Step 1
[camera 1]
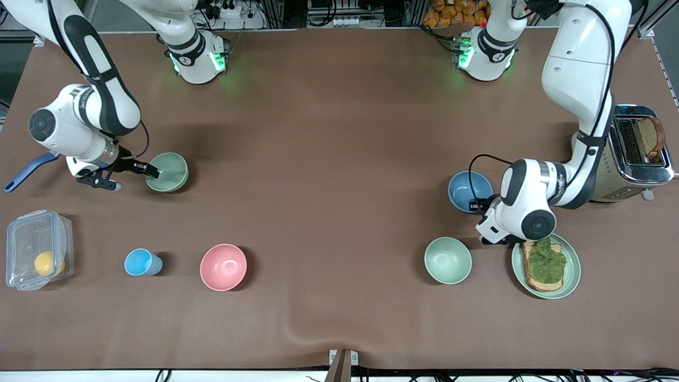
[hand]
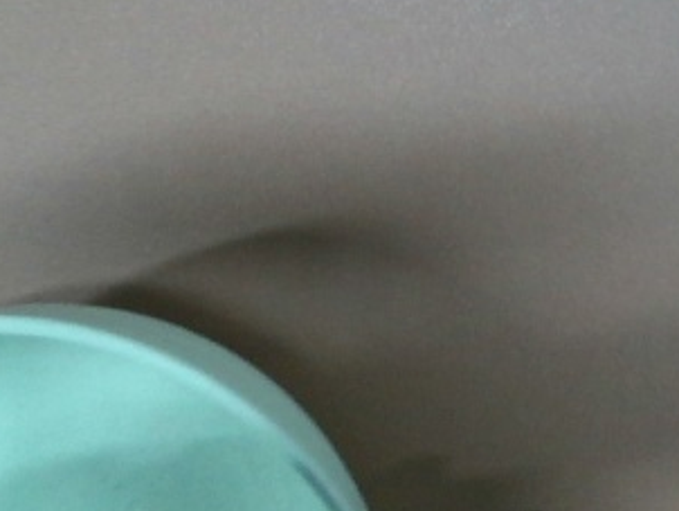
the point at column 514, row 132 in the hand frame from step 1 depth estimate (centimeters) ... 18.1
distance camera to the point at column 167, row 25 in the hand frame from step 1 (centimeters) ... 18.4
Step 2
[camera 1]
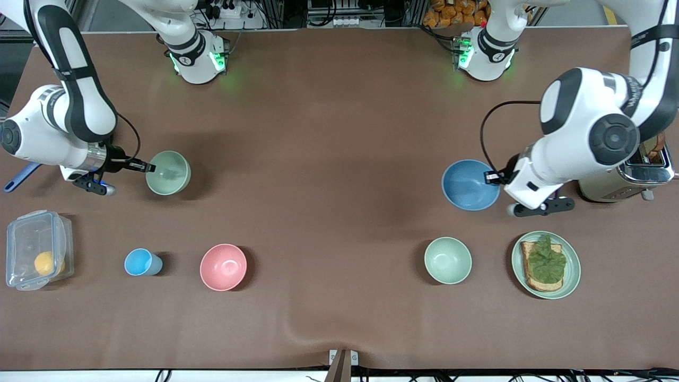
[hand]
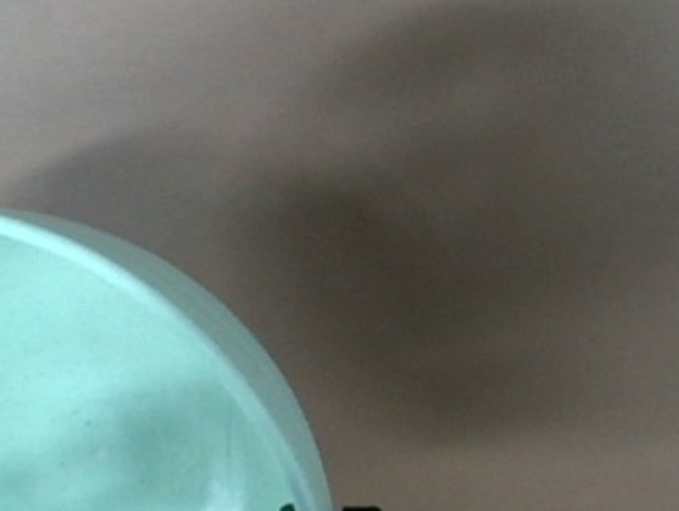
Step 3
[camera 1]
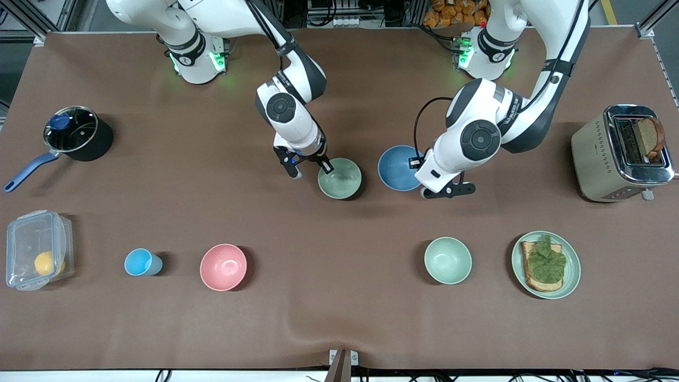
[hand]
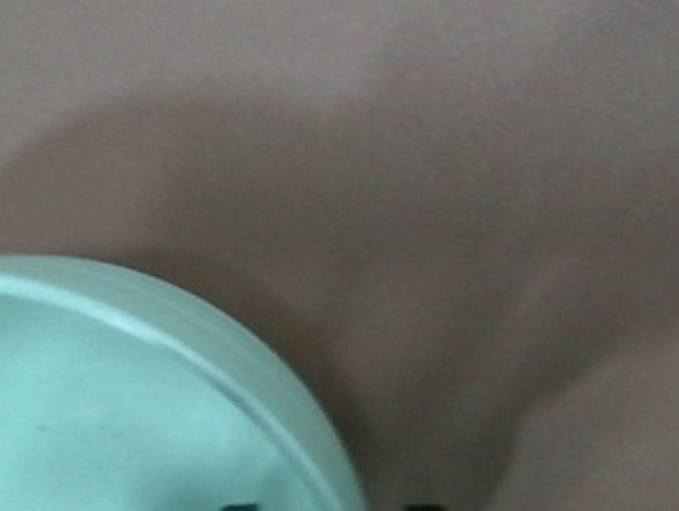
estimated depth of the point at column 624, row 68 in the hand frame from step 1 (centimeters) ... 17.5
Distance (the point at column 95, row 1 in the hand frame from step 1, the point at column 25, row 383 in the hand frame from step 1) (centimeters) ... 8.6
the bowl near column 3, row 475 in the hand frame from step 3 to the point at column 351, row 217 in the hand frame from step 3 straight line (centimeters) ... 9.4
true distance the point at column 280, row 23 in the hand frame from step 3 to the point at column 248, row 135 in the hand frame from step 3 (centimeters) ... 2.4
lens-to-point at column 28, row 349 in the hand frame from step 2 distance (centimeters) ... 19.4
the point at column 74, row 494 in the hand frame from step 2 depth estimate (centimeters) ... 20.8
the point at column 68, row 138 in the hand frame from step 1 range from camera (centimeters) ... 19.3
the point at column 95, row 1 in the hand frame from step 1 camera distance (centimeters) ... 18.5
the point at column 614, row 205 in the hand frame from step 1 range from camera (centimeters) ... 18.3
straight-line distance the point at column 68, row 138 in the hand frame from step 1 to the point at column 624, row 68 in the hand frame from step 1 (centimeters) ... 12.0
